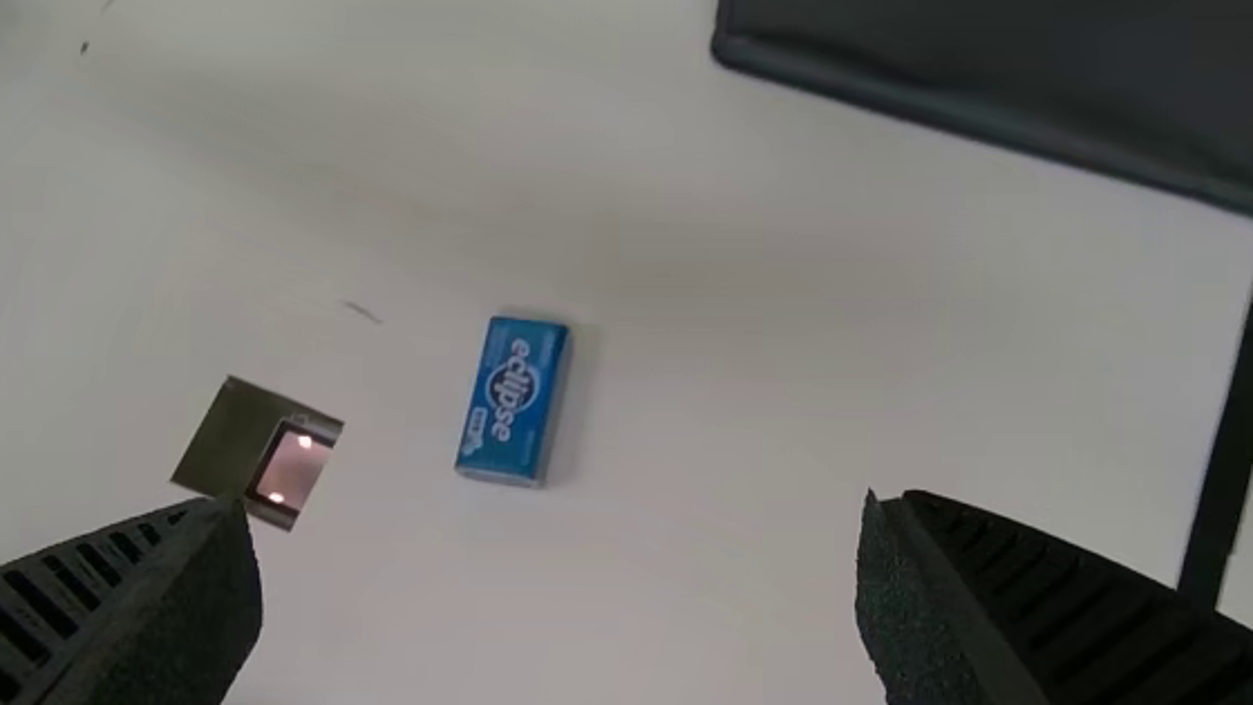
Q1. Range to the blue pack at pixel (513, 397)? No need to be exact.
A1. ~0.41m.

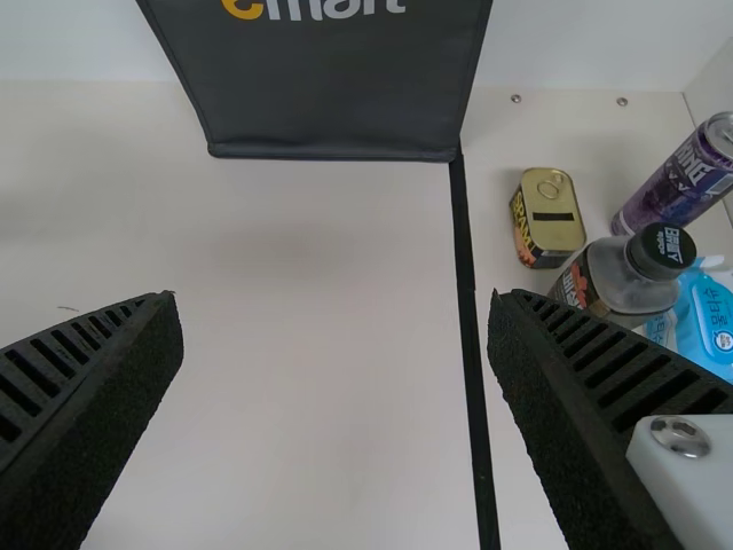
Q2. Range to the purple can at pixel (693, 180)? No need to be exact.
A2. ~0.40m.

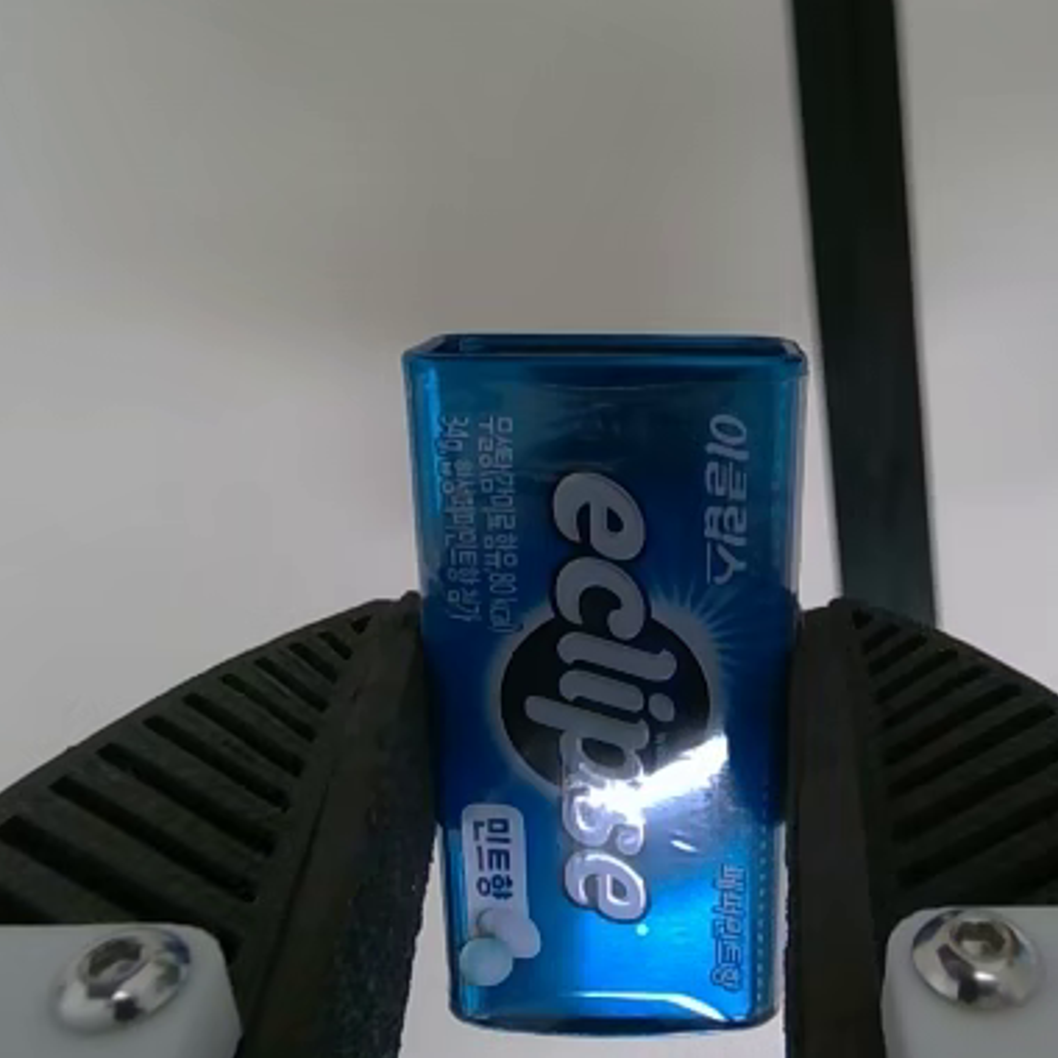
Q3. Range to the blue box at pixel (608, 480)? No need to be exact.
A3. ~0.10m.

